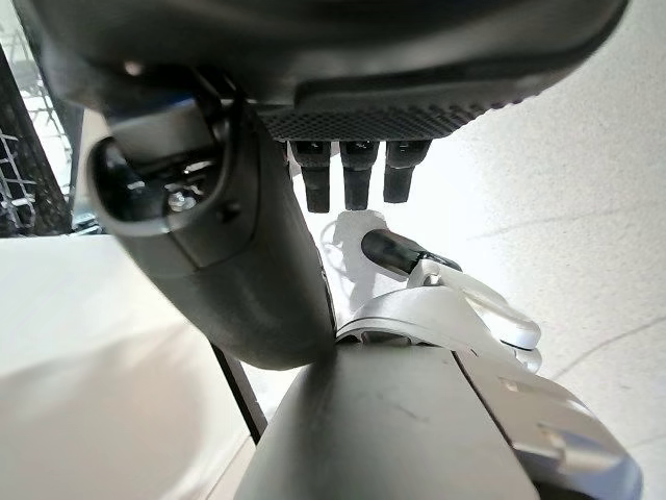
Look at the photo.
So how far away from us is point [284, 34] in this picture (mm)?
42
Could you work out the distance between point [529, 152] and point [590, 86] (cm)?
15.2
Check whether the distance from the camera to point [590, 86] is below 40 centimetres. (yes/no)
no
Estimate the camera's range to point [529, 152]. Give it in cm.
61.7
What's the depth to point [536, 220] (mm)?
629
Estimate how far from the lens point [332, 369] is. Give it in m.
0.093
